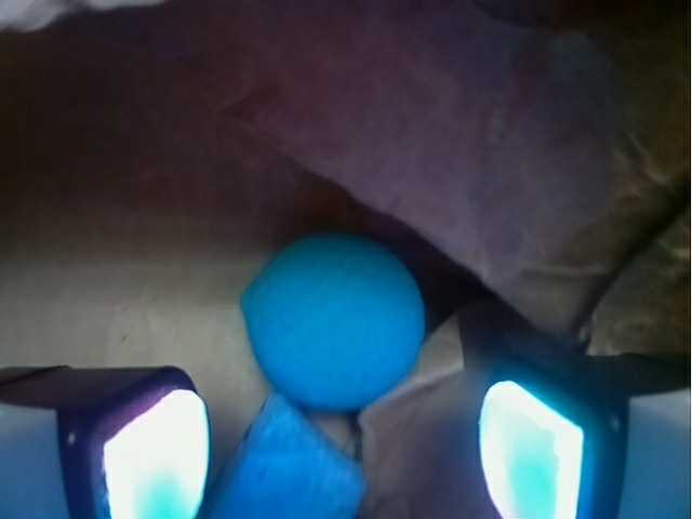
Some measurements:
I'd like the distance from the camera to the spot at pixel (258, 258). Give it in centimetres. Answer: 11.8 cm
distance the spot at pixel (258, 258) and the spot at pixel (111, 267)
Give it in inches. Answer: 1.9 in
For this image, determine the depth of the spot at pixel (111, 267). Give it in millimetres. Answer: 115 mm
